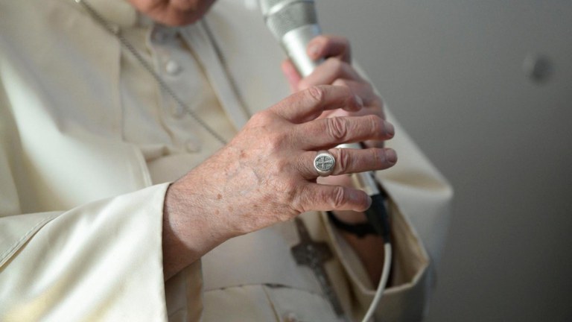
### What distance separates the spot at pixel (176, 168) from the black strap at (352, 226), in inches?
roughly 6.6 inches

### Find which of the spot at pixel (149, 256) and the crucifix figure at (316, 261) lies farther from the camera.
The crucifix figure at (316, 261), it's more distant.

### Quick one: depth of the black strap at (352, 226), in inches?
Close to 25.9 inches.

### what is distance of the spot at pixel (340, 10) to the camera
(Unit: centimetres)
The spot at pixel (340, 10) sits about 88.6 centimetres away.

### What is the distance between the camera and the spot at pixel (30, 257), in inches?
19.1 inches or so.

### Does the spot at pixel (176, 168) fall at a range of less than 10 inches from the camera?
No

